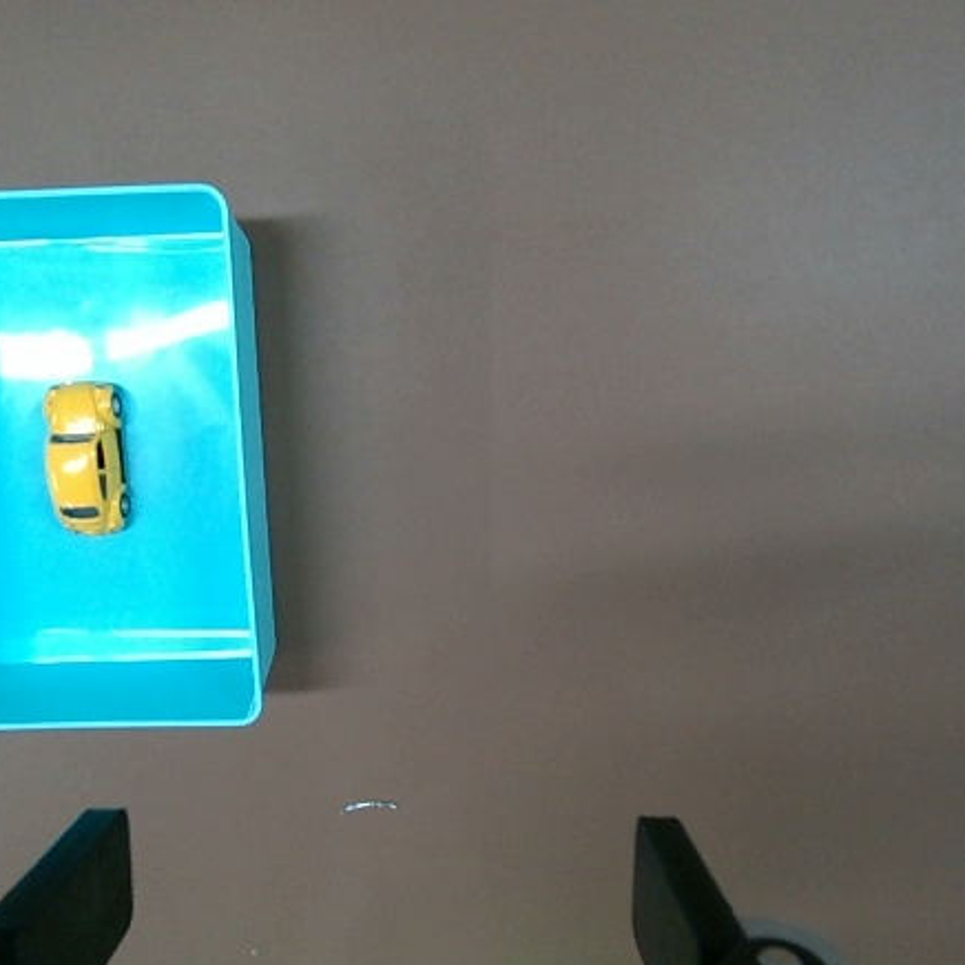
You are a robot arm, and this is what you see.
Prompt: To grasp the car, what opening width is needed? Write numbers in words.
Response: Five centimetres.

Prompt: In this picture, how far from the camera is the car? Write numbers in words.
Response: Fifty-seven centimetres.

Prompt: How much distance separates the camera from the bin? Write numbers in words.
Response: Forty-eight centimetres.

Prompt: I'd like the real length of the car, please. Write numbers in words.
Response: Ten centimetres.

